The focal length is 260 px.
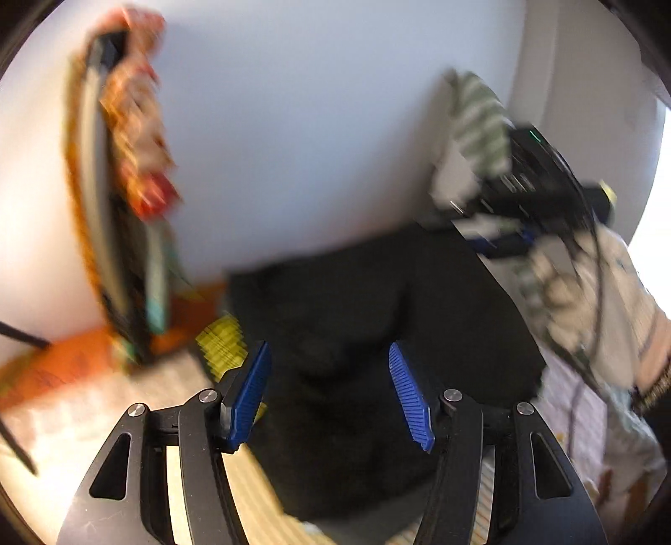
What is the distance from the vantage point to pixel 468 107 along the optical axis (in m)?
0.383

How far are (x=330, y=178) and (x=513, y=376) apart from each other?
0.340 m

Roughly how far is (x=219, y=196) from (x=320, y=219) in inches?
6.92

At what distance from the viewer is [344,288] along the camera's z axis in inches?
9.32

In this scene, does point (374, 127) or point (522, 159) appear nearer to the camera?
point (522, 159)

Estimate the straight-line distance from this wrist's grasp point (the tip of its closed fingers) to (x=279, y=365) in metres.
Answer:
0.067

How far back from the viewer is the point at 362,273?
0.253m

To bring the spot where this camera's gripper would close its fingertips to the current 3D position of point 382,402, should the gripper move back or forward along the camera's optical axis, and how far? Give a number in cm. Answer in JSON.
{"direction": "forward", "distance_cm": 3.8}

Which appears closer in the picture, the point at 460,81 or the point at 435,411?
the point at 435,411

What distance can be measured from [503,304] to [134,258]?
1.167 ft

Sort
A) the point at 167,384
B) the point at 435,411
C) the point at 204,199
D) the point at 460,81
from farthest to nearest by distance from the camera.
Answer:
the point at 460,81 > the point at 204,199 > the point at 167,384 > the point at 435,411

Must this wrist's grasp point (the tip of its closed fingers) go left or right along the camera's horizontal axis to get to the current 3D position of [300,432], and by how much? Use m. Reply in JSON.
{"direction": "left", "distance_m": 0.021}

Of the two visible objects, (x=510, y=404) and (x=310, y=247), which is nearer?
(x=510, y=404)

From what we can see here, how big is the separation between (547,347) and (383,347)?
418mm

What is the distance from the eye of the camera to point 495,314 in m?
0.222

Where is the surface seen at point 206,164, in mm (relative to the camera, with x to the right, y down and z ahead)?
(-133, -125, 231)

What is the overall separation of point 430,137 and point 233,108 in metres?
0.409

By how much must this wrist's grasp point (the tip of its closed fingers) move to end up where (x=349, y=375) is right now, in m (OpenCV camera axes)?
(0.012, 0.032, 0.051)

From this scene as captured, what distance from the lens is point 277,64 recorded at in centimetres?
19.9

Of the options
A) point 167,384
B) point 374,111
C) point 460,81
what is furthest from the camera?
point 460,81

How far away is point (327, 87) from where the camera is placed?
10.02 inches

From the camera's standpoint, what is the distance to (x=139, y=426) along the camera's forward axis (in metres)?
0.050

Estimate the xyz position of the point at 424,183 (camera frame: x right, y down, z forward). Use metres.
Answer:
(0.208, -0.230, 0.541)

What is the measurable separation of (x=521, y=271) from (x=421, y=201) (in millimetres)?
277

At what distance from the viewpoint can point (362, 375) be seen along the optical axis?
184 millimetres

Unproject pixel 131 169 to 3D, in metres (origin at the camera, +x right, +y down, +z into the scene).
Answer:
(-0.141, -0.080, 0.128)

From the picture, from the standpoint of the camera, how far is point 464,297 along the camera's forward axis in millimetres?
235
